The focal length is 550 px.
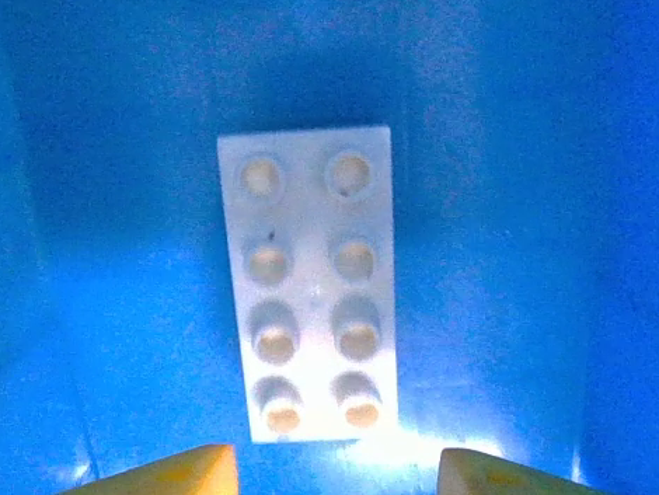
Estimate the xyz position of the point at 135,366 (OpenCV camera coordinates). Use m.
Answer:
(-0.047, 0.029, 0.131)

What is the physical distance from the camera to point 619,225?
115mm

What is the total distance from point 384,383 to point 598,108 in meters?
0.07

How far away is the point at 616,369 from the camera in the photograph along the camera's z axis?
11.7 centimetres

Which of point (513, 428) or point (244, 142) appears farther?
point (513, 428)

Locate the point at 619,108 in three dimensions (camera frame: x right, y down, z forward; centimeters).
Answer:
(5.9, -2.8, 11.2)

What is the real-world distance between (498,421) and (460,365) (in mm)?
19

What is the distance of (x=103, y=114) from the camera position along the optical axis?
0.11 meters

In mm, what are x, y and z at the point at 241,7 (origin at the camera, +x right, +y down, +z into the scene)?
(-17, -46, 108)

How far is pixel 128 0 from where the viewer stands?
4.22 inches

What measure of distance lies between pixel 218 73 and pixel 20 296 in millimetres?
61

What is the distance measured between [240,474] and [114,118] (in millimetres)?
92

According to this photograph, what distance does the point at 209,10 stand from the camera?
0.354 feet

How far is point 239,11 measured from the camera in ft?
0.35

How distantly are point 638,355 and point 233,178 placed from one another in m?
0.09

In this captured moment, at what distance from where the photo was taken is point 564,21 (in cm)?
11.0

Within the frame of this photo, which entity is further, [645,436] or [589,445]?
[589,445]

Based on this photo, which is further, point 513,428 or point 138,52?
point 513,428

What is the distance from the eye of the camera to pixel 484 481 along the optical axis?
74 mm

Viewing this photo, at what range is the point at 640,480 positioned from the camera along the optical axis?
0.363ft

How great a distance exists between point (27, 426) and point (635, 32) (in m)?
0.14
